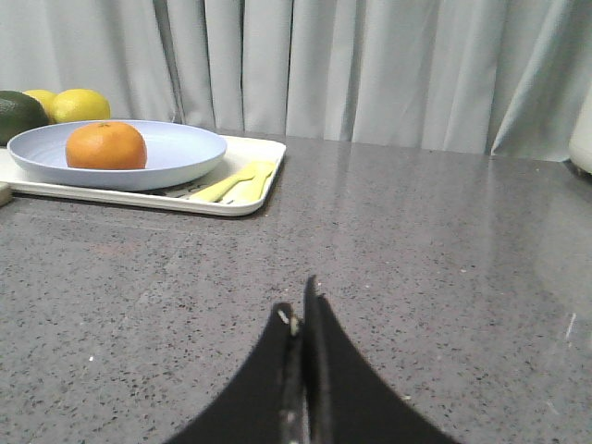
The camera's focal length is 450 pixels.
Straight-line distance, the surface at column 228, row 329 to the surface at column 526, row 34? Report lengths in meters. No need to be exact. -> approx. 0.63 metres
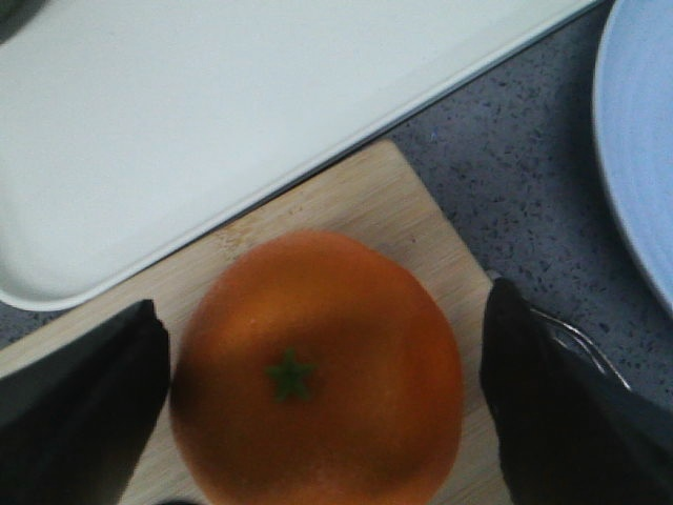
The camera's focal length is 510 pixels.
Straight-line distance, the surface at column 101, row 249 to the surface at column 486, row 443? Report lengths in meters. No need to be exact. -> approx. 0.15 metres
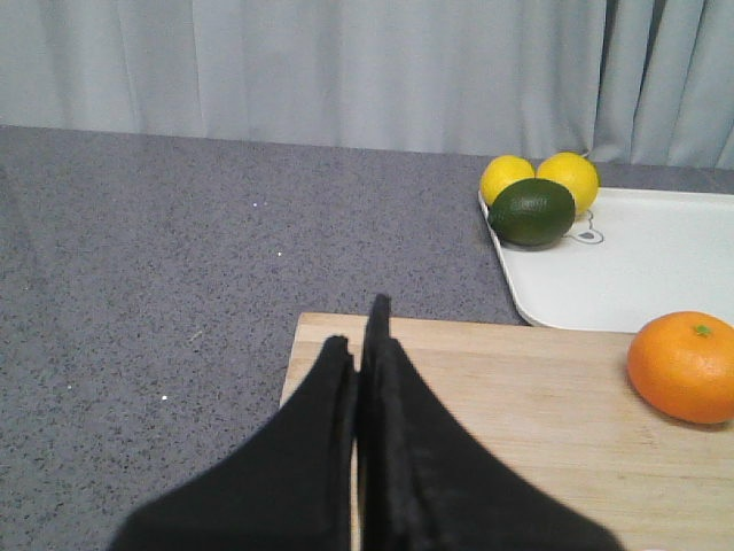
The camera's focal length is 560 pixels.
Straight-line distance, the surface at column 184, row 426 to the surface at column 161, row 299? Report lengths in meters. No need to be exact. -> approx. 0.14 metres
